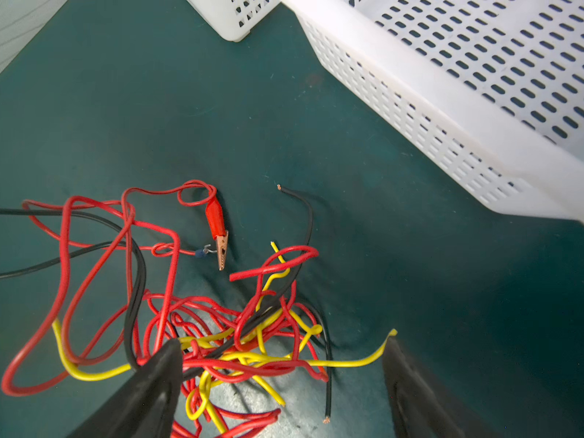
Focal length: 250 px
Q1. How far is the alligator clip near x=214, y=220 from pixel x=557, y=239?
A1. 240 millimeters

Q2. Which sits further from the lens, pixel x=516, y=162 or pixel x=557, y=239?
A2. pixel x=557, y=239

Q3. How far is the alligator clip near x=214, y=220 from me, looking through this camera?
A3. 208 millimeters

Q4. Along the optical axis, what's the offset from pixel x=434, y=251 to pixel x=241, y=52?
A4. 76 millimeters

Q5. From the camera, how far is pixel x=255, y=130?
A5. 229 millimeters

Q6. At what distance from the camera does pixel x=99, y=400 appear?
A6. 200 millimeters

